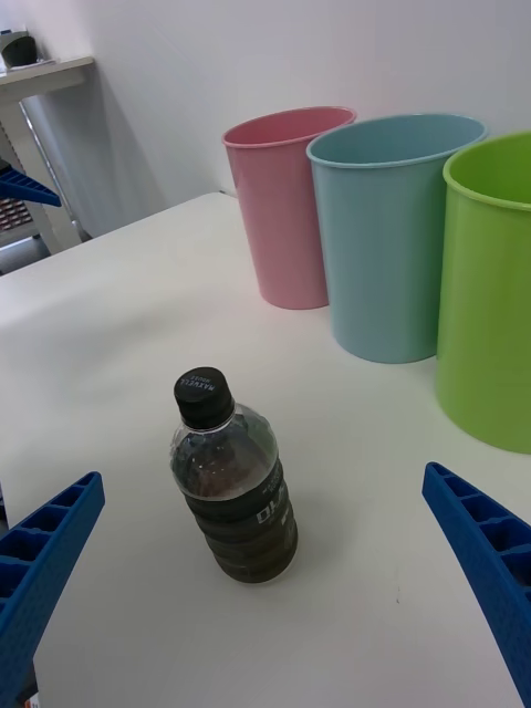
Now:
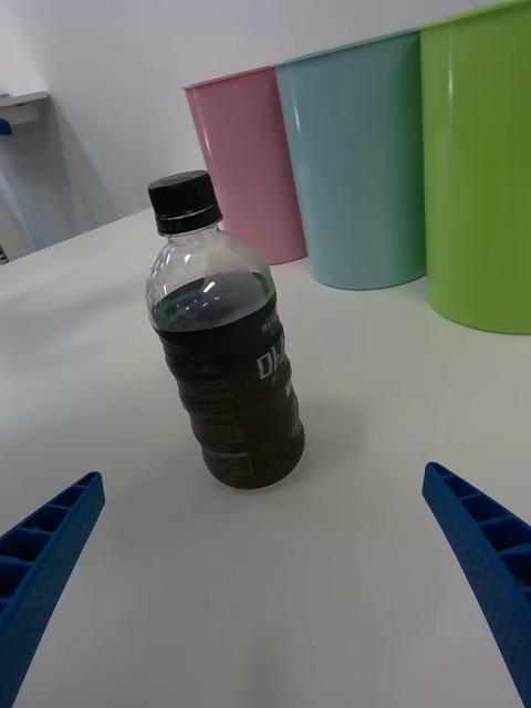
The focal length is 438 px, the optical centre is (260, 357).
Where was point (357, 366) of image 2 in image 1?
[356, 461]
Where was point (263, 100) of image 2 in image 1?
[299, 168]
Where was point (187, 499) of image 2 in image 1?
[197, 581]
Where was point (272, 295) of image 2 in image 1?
[273, 465]
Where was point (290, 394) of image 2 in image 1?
[285, 521]
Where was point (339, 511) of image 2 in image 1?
[315, 619]
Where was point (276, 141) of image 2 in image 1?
[308, 204]
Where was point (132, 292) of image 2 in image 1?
[164, 321]
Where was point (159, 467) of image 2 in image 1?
[177, 542]
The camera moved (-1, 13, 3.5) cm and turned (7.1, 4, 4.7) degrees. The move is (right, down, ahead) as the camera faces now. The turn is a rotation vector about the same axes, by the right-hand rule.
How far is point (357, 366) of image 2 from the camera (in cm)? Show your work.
In image 1: (356, 461)
Lens distortion: small
With the camera's turn undone = (356, 461) rotated by (-7.1, -4, -4.7) degrees = (338, 511)
Disparity in y = 511 - 366 = 145 px
Pixels from centre = 511 - 357 = 154 px
Depth = (focal length · move down - pixels from centre · move ahead) / disparity = (438 · 13 - 154 · 3.5) / 145 = (5694 - 539) / 145 = 5155 / 145 = 35.6 cm
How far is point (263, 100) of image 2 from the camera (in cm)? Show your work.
In image 1: (299, 168)
Lens distortion: small
With the camera's turn undone = (299, 168) rotated by (-7.1, -4, -4.7) degrees = (255, 229)
Disparity in y = 229 - 100 = 129 px
Pixels from centre = 229 - 357 = -128 px
Depth = (focal length · move down - pixels from centre · move ahead) / disparity = (438 · 13 - (-128) · 3.5) / 129 = (5694 - (-448)) / 129 = 6142 / 129 = 47.6 cm
